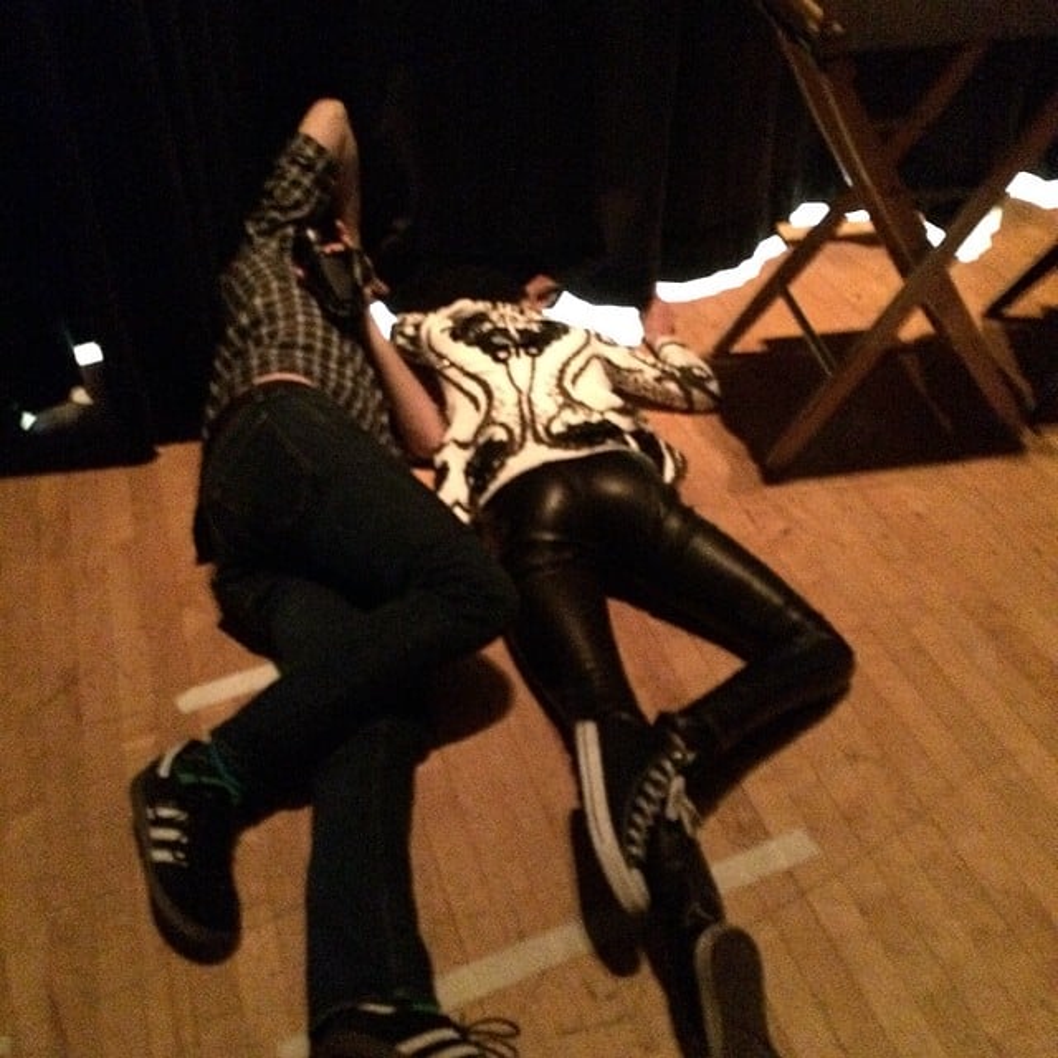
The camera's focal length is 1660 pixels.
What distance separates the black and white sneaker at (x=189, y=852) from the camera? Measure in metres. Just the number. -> 2.057
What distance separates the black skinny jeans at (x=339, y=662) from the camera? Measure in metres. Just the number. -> 2.129
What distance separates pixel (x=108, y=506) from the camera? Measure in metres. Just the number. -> 2.670
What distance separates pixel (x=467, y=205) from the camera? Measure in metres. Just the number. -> 2.996
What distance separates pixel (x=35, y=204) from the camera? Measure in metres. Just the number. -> 2.553
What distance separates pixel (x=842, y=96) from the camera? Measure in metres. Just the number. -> 2.350
